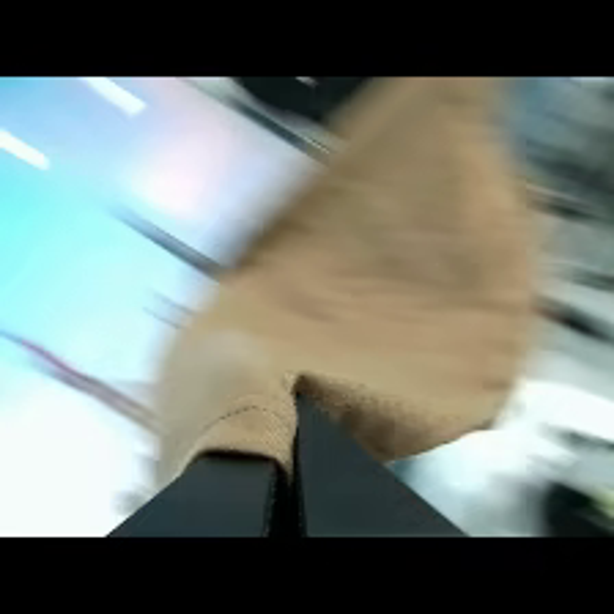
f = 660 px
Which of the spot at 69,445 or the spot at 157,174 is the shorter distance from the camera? The spot at 69,445 is the nearer one.
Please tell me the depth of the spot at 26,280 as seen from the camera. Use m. The spot at 26,280 sits about 0.834 m away.
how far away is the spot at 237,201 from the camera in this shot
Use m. About 1.055 m.
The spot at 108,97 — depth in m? It's about 1.155 m away.
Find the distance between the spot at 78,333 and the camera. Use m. Its depth is about 0.809 m.
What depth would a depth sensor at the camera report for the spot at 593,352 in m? Approximately 1.065 m.
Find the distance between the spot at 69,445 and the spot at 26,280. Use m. approx 0.239 m
